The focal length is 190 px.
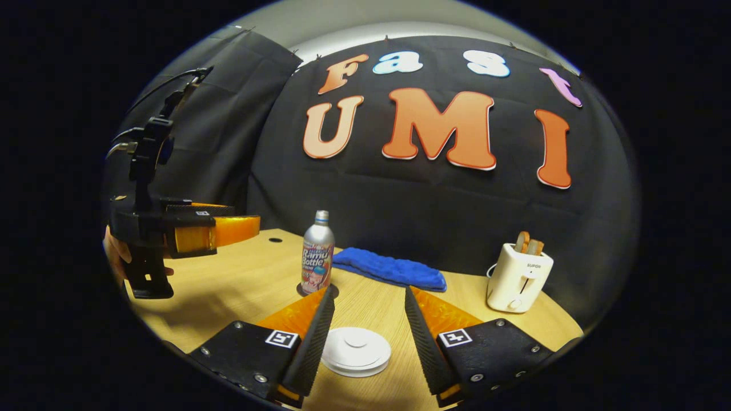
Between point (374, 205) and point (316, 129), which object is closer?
point (374, 205)

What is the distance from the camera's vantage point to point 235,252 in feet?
1.475

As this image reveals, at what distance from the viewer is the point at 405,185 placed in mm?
563

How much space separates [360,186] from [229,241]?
0.484 metres

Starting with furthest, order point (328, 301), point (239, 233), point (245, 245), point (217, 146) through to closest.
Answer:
point (217, 146), point (245, 245), point (239, 233), point (328, 301)

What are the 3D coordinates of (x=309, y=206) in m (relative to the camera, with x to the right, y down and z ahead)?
(-0.234, -0.017, 0.718)

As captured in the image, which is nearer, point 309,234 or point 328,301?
point 328,301

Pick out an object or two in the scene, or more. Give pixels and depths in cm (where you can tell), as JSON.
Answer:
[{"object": "white teacup lid", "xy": [356, 351]}, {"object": "coaster", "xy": [301, 291], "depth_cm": 33.6}, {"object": "white toaster", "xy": [518, 276]}, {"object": "bottle", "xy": [318, 260], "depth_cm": 31.7}]

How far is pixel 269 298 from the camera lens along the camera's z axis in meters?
0.283

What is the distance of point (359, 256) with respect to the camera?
21.82 inches

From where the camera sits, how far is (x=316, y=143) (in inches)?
27.96

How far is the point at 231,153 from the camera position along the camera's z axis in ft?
2.297

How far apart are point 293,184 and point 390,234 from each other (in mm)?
485

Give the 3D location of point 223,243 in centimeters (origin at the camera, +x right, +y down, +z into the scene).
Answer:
(-19.0, 5.0, 18.2)

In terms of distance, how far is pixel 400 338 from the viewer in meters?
0.228

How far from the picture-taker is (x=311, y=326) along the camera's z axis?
0.279ft

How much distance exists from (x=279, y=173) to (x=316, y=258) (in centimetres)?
66.0

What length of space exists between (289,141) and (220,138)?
1.255 feet
